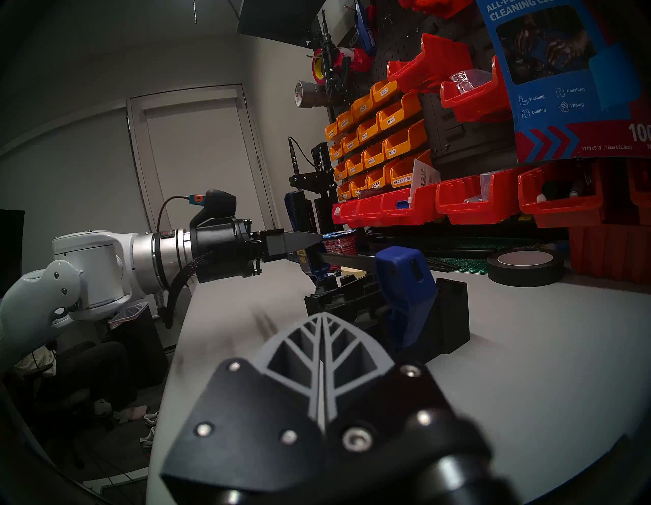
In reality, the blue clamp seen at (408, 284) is 3 cm wide.
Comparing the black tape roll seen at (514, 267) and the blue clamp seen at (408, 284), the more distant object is the black tape roll.
